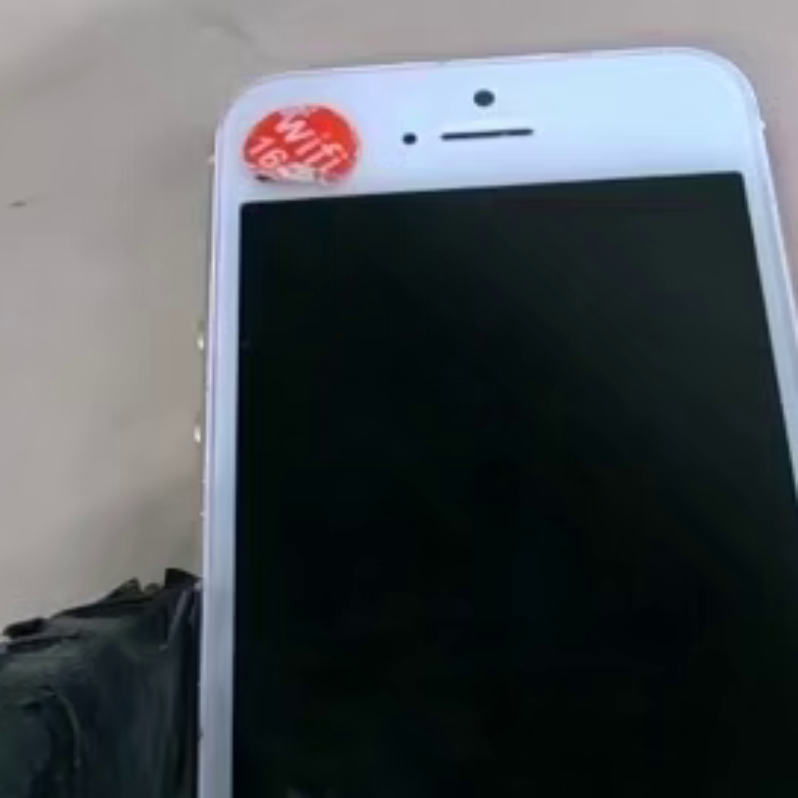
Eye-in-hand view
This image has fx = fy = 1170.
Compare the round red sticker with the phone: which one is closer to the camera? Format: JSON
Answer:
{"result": "phone"}
